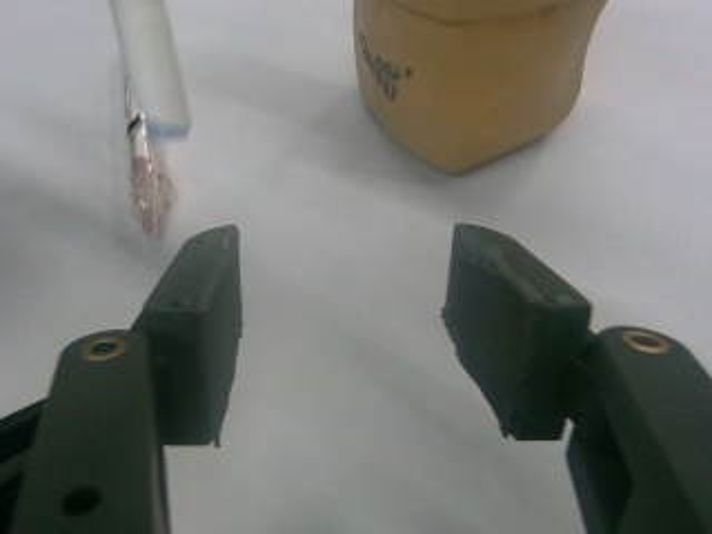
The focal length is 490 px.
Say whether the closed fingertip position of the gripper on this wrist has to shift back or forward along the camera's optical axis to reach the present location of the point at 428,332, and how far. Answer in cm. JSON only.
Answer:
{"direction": "forward", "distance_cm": 3.3}

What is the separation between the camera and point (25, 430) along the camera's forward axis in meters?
0.063

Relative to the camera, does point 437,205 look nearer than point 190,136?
Yes

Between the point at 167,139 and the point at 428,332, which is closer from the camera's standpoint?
the point at 428,332

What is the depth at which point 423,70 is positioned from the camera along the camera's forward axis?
146 mm

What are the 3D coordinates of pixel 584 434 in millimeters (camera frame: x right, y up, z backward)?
(33, -24, -73)

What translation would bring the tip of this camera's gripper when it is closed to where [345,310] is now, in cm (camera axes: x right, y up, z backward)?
(-0.2, -0.7, -3.9)

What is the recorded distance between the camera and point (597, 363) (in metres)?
0.072

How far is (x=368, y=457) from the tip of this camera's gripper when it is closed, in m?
0.046

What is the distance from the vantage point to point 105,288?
0.163 meters

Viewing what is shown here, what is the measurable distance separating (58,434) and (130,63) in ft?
0.732

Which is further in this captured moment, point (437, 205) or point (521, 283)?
point (437, 205)

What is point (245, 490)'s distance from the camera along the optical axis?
0.408ft

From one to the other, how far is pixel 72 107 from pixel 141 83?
3.7 cm

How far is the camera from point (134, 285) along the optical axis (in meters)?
0.163

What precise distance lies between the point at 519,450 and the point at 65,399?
0.108 metres

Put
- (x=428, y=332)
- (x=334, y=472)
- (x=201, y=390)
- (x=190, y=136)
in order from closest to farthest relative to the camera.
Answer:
(x=201, y=390)
(x=334, y=472)
(x=428, y=332)
(x=190, y=136)

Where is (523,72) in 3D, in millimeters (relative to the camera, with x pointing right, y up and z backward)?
(48, 56, -143)

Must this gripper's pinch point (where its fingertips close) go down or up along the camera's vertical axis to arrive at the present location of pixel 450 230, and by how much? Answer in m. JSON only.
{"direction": "up", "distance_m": 0.019}

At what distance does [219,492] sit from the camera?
0.124 m

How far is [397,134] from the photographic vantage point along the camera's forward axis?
0.174 m

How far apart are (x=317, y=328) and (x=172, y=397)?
0.254 ft

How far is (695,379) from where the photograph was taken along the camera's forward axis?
66 mm

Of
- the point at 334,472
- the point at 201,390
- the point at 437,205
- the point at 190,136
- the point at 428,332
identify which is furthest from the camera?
the point at 190,136

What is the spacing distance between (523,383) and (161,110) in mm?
200

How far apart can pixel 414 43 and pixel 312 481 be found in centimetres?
12.4

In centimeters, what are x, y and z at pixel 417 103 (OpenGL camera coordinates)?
(1.9, 5.2, -15.6)
